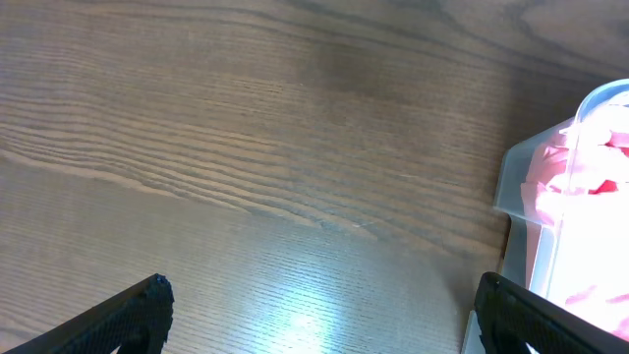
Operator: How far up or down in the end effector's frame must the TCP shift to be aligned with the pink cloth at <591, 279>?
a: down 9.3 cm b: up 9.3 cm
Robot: a: down 9.3 cm
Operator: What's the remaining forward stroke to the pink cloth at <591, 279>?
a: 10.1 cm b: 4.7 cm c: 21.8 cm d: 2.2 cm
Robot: a: 10.1 cm
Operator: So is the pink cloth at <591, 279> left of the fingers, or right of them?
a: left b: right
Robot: b: right
